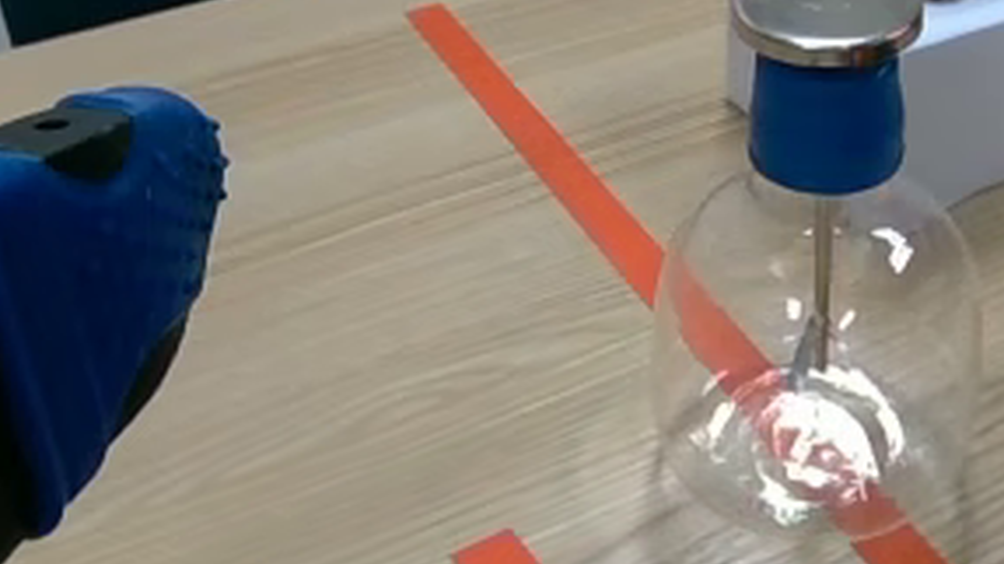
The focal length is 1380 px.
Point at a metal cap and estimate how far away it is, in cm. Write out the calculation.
Location: (830, 12)
Edge pixels: (736, 14), (921, 14)
Apparent span = 921 − 736 = 185 px
Physical span ≈ 4.5 cm
Distance = focal length × physical span ÷ apparent span = 1380 × 4.5 ÷ 185 = 33.6 cm
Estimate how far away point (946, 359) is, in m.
0.366
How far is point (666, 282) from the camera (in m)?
0.396
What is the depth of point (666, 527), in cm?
40.4
